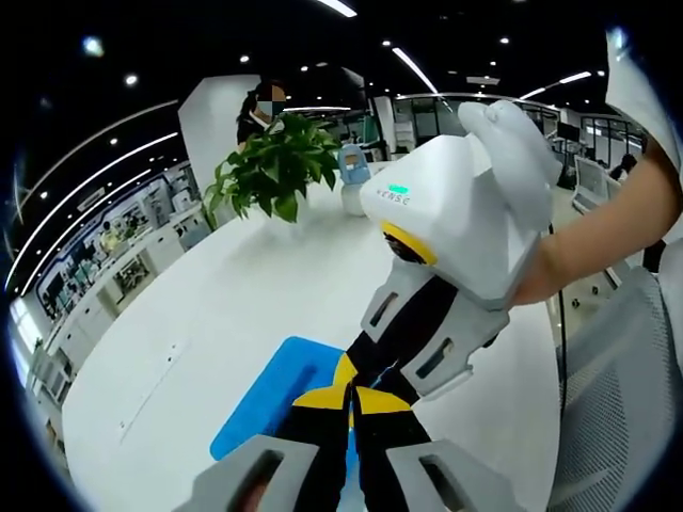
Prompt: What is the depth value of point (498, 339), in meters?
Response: Point (498, 339) sits about 0.238 meters away.

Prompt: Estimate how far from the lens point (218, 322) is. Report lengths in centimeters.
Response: About 37.1 centimeters from the camera.

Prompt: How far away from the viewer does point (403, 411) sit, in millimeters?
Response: Roughly 79 millimeters.

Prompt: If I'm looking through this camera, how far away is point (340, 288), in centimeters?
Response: It's about 38.9 centimeters away.

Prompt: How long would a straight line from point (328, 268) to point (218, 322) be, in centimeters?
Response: approx 24.7 centimeters

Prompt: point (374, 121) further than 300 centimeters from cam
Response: no

